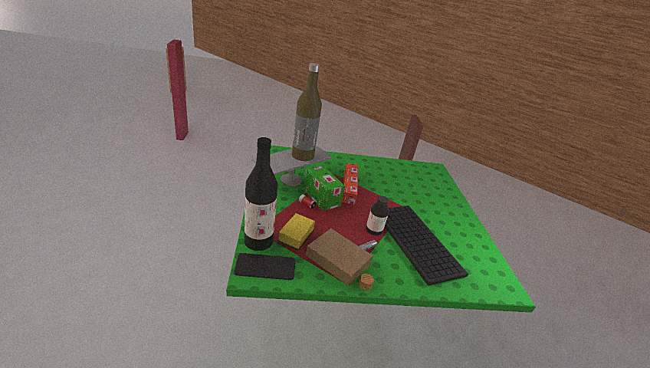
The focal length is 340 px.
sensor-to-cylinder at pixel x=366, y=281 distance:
2.7 feet
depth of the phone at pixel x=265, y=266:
2.8 feet
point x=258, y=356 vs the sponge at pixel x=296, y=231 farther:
Point x=258, y=356
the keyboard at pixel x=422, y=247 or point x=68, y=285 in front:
The keyboard at pixel x=422, y=247
